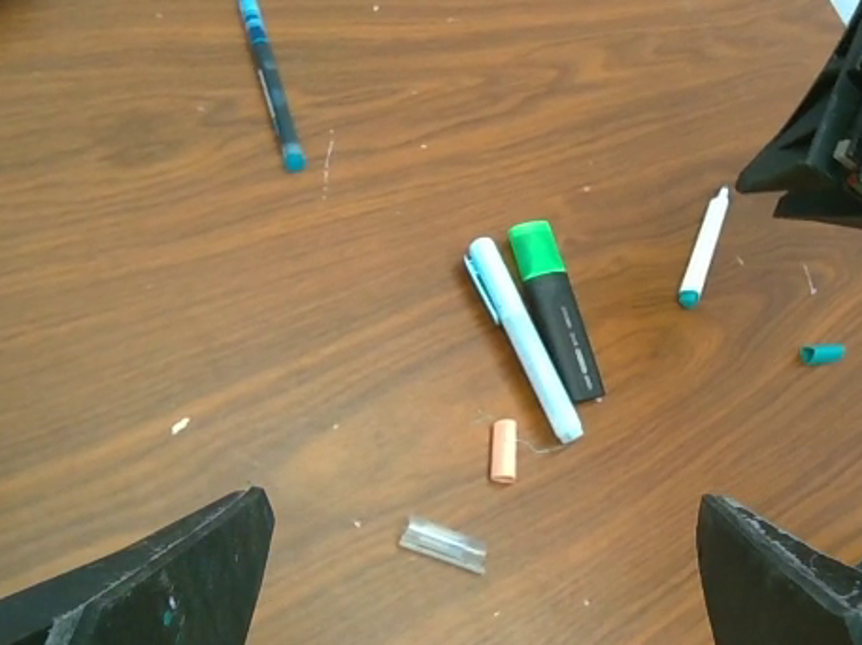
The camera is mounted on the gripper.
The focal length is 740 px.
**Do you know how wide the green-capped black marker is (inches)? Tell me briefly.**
Roughly 1.0 inches.

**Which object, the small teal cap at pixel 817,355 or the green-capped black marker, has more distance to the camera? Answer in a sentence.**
It would be the small teal cap.

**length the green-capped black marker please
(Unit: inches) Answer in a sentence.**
I'd say 4.1 inches.

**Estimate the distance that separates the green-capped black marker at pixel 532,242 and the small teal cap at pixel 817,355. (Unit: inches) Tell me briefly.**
Best guess: 8.4 inches.

